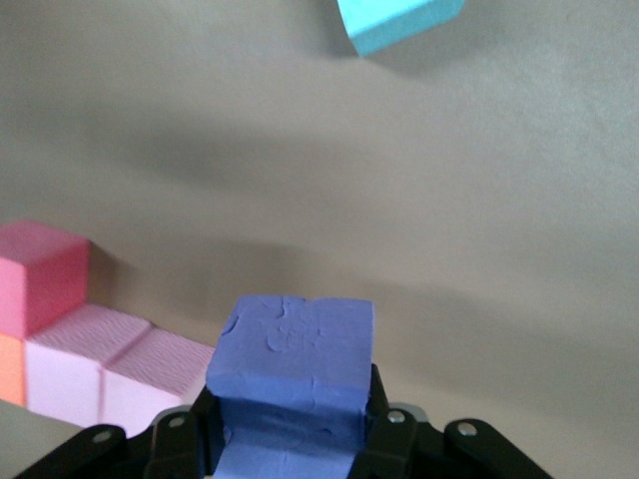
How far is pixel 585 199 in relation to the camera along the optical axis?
233mm

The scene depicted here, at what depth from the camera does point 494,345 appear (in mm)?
270

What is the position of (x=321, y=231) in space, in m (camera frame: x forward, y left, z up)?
(0.269, 0.000, 0.007)

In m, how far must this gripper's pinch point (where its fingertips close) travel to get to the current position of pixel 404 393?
0.16

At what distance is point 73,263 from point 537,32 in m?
0.35

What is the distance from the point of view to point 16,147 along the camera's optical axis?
0.29 metres

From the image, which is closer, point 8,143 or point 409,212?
point 409,212

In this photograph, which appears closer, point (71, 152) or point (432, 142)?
point (432, 142)

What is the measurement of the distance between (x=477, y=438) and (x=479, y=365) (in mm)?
193

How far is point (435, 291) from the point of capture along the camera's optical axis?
0.27 m

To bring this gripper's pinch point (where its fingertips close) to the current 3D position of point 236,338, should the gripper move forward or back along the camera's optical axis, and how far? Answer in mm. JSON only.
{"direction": "back", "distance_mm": 21}

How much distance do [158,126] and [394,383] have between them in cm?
25.5

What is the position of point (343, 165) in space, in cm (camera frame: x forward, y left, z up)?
(25.3, -1.4, 5.0)

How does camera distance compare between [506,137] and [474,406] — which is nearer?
[506,137]

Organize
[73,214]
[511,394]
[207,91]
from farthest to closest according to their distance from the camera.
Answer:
[73,214], [511,394], [207,91]

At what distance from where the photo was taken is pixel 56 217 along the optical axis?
12.04 inches

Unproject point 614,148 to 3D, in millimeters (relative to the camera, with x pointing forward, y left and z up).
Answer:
(222, -169, 54)

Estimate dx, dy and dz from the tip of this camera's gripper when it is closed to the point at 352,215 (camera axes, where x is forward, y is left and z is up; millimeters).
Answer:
(98, -32, 77)

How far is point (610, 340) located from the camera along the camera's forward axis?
0.26m

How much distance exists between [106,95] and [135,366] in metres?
0.19

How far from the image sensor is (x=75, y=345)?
0.27 meters

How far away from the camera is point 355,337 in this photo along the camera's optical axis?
0.15m

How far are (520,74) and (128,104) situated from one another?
25.3cm

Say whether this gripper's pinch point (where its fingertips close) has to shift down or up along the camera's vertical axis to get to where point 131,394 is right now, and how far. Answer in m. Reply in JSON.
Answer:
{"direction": "down", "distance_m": 0.046}

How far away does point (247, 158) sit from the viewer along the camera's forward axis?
0.26 metres

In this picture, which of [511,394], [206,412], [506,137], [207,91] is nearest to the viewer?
[206,412]

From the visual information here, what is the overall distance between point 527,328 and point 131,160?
0.30 meters
